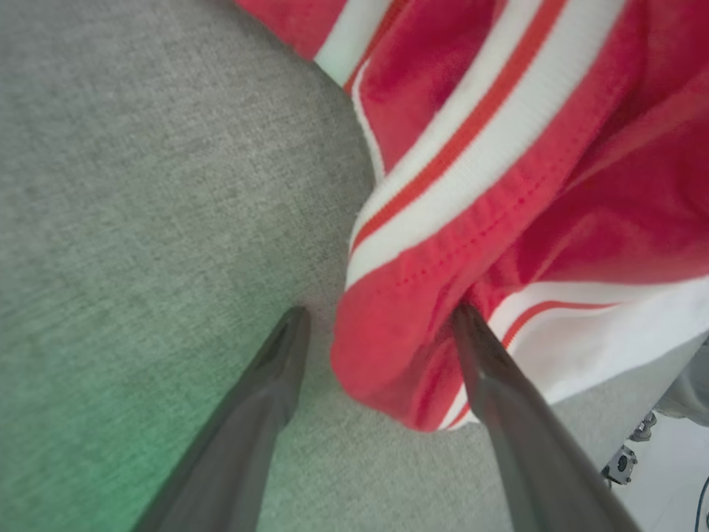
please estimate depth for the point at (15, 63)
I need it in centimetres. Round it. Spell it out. eight centimetres
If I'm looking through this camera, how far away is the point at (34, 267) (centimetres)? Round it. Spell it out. eight centimetres
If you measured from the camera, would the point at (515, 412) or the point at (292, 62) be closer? the point at (515, 412)
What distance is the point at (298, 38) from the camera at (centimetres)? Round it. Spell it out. nine centimetres
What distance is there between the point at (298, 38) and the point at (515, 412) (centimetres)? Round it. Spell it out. ten centimetres
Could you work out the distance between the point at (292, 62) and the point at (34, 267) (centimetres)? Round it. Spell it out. eight centimetres
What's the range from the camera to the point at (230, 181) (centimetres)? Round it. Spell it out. nine centimetres
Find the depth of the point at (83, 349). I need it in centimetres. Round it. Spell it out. eight centimetres
